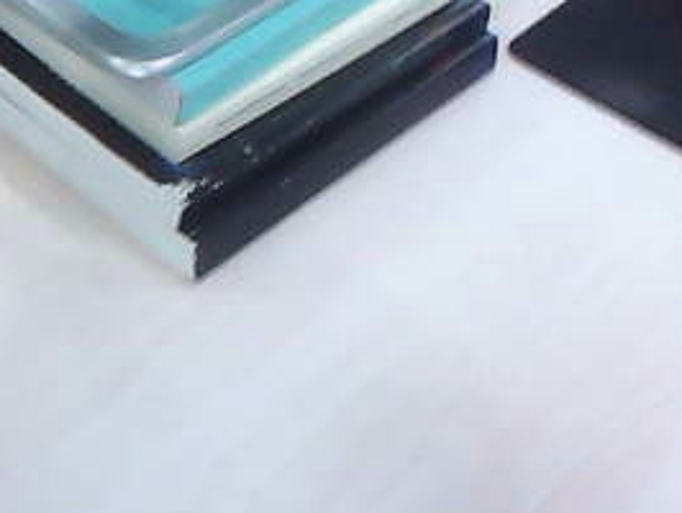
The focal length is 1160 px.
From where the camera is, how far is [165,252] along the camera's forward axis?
60.7cm

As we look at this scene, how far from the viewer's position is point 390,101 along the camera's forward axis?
693 millimetres

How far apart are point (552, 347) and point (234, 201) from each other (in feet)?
0.591

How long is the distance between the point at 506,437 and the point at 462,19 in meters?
0.278

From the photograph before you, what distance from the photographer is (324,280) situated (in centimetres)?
62.7

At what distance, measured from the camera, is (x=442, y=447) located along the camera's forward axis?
0.570 meters

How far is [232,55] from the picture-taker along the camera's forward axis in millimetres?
592

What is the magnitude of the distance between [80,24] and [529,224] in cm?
28.3

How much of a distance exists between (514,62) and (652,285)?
198 millimetres

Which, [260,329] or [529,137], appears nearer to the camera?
[260,329]

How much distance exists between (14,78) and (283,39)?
14.9 centimetres

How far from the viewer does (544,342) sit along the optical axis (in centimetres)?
63.0

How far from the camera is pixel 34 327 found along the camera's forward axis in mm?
568

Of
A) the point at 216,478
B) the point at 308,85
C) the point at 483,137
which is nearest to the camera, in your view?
the point at 216,478

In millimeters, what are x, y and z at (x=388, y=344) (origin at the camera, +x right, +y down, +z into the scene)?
(23, 44, 607)

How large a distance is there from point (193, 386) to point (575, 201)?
27.2cm

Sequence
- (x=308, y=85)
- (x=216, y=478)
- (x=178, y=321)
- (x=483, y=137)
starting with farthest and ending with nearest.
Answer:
(x=483, y=137), (x=308, y=85), (x=178, y=321), (x=216, y=478)

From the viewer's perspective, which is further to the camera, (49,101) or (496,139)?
(496,139)

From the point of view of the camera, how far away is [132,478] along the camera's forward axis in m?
0.525

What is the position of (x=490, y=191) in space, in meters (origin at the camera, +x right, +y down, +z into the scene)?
(0.088, -0.039, 0.702)

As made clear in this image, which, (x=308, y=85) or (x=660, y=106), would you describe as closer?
(x=308, y=85)

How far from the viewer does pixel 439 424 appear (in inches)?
22.82

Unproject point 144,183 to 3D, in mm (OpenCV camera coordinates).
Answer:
(-100, -37, 587)
